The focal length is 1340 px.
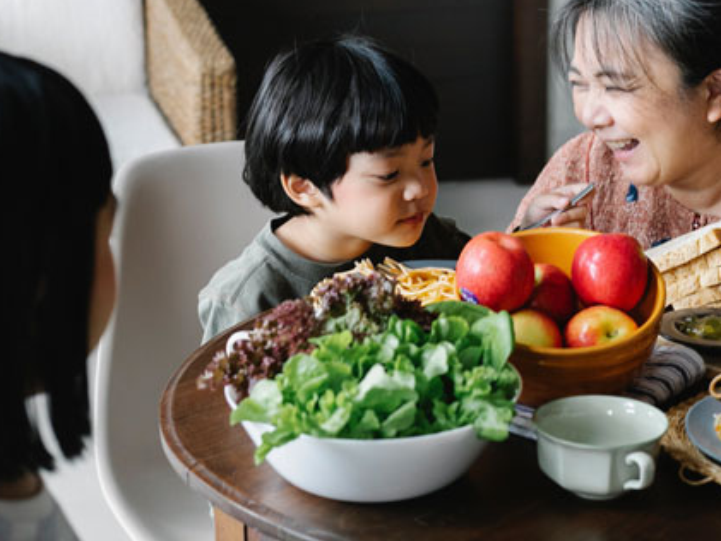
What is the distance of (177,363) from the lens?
6.10ft

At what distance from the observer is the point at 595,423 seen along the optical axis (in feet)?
3.92

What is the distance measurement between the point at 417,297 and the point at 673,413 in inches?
11.7

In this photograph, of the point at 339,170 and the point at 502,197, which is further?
the point at 502,197

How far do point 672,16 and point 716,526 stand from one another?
0.85 metres

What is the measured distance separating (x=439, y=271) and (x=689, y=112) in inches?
20.5

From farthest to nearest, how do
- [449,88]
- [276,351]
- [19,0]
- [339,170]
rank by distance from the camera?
[449,88], [19,0], [339,170], [276,351]

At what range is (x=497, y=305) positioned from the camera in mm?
1285

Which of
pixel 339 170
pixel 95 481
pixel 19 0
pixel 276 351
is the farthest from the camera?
pixel 19 0

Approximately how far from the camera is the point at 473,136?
179 inches

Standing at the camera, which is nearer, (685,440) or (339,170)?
(685,440)

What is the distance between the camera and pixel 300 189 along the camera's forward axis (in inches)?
67.3

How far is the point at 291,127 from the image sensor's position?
65.6 inches

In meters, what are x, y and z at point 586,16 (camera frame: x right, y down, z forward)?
(0.31, -0.35, 1.82)

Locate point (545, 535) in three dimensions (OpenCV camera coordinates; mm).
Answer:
(152, 217, 1100)

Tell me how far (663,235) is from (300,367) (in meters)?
0.98

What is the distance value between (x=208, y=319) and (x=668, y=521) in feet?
2.45

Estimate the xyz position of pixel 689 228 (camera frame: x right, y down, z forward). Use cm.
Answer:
(47, -6, 189)

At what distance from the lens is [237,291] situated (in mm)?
1685

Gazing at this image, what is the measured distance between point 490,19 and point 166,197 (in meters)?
2.78

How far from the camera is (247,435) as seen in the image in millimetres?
1296

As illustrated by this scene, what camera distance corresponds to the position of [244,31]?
4232mm

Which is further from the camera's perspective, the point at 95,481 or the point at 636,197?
the point at 95,481
